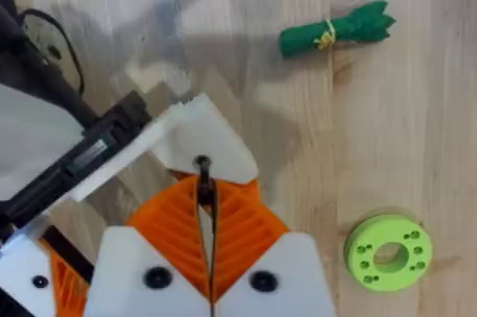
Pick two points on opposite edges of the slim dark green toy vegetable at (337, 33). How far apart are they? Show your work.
Physical size ≈ 9.8 cm
Opposite edges: (281, 51), (391, 16)
Size in pixels = √((391 − 281)² + (51 − 16)²) = 115 px
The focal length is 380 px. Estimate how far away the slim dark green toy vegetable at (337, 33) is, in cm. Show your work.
Distance = focal length × physical size / size in pixels = 380 × 9.8 / 115 = 32.4 cm
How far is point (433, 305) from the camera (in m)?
0.452
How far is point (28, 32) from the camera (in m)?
0.359
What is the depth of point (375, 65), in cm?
36.7
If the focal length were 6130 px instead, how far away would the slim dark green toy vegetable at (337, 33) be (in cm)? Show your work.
Distance = focal length × physical size / size in pixels = 6130 × 9.8 / 115 = 522.4 cm
